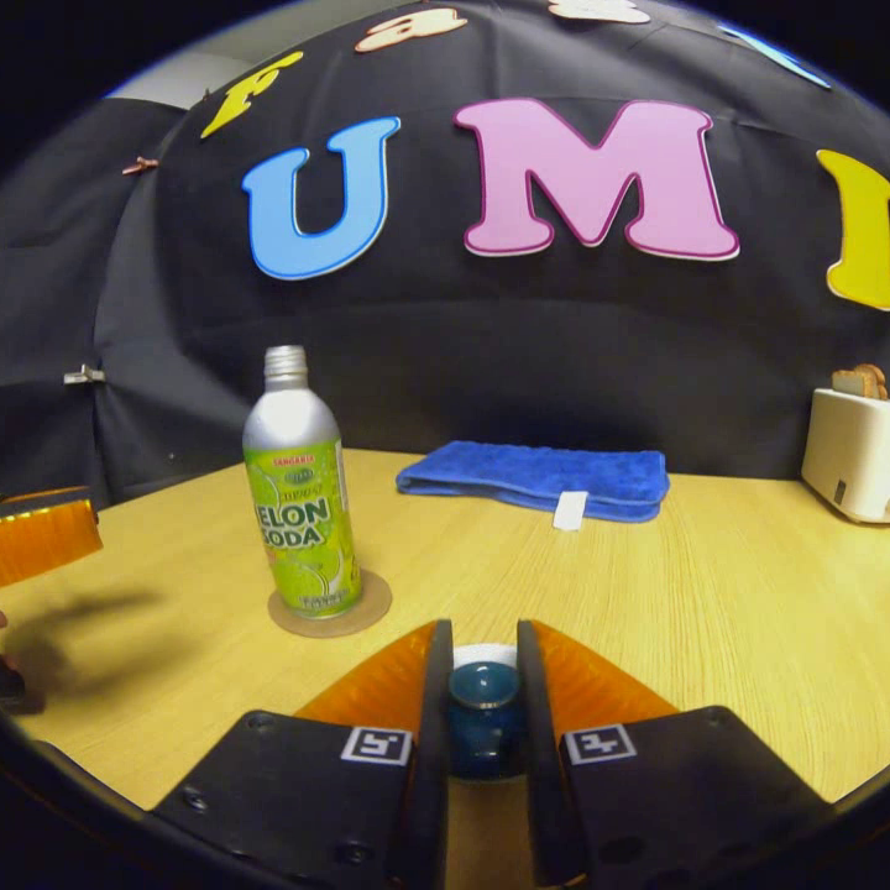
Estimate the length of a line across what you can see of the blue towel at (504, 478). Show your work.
Real size: about 35.9 cm
Endpoints: (400, 473), (667, 487)
Apparent size = sqrt((667 - 400)^2 + (487 - 473)^2) = 267 px
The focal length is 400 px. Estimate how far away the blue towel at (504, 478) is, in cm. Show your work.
Depth = focal length * real size / apparent size = 400 * 35.9 / 267 = 53.8 cm
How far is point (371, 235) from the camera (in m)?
0.529
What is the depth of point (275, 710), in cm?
15.1
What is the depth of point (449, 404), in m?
0.640
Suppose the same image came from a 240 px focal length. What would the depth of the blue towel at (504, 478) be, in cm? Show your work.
Depth = focal length * real size / apparent size = 240 * 35.9 / 267 = 32.3 cm
